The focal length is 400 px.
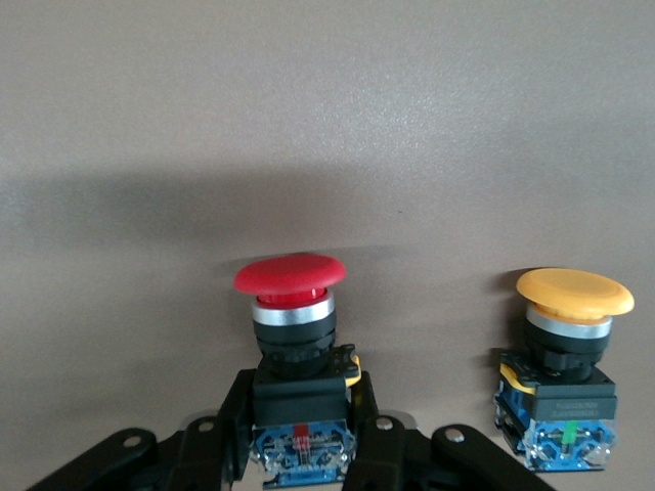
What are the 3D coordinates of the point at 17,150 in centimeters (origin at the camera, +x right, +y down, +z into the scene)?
(-11.6, -3.6, 14.5)

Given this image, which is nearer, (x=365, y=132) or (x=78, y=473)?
(x=78, y=473)

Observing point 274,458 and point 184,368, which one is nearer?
point 274,458

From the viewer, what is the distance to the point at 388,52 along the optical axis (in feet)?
0.479

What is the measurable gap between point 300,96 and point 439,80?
0.174 ft

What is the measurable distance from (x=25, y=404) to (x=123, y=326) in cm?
5.5

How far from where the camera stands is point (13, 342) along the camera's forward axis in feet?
0.522

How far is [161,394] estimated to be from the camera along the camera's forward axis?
16.7 centimetres

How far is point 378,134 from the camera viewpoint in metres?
0.152

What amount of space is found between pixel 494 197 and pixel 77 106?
6.41 inches

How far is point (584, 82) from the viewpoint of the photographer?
0.152 meters

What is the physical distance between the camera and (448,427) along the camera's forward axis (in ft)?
0.363

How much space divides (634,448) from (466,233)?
137 millimetres

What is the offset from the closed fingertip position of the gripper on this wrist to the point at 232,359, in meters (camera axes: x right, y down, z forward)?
(-0.030, -0.012, 0.002)

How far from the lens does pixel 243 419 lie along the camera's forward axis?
131 millimetres

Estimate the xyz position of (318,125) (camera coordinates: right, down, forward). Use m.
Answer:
(-0.004, -0.046, 0.150)

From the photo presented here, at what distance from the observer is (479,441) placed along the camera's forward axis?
105 mm

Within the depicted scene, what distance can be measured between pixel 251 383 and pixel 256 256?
48 mm

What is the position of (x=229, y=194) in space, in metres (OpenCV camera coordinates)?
(-0.039, -0.020, 0.153)

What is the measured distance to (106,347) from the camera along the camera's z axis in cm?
16.2

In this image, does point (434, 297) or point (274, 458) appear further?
point (434, 297)

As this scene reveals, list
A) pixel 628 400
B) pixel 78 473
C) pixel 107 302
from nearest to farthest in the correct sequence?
pixel 78 473, pixel 107 302, pixel 628 400

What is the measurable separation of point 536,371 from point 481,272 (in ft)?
0.144

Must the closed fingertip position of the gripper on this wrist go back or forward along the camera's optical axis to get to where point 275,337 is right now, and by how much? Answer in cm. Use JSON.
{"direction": "back", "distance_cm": 2.8}

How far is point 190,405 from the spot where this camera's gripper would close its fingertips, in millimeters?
50

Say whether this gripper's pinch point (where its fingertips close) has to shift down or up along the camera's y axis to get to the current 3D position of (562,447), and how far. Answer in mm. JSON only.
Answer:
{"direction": "down", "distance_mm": 19}

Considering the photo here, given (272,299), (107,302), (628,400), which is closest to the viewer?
(272,299)
